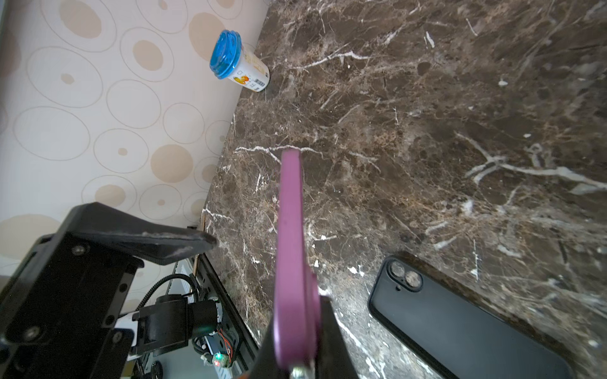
distance camera to point (441, 47) (cm): 25.8
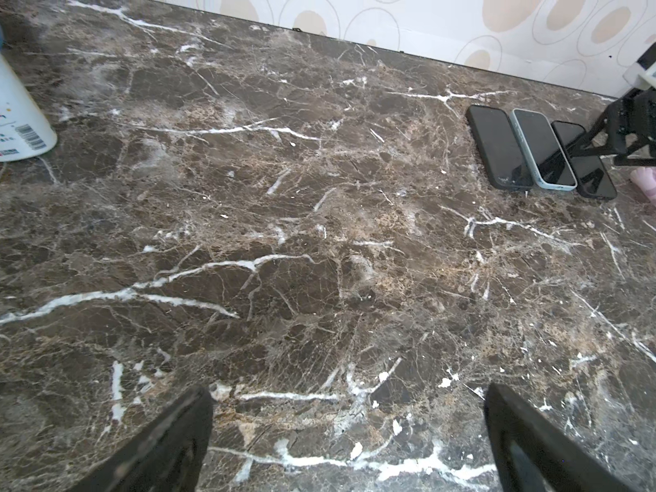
distance camera to point (342, 245) (cm): 29.7
